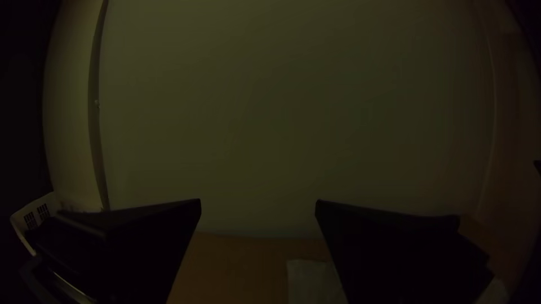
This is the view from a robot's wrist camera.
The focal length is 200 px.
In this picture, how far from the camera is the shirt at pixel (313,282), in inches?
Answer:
13.7 in
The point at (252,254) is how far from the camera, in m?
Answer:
0.461 m
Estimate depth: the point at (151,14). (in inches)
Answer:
17.0 in
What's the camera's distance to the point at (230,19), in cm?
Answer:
43.6 cm
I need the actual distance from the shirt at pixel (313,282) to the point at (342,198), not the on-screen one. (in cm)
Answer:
27.0 cm
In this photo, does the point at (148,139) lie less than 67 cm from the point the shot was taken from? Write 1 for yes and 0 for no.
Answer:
1
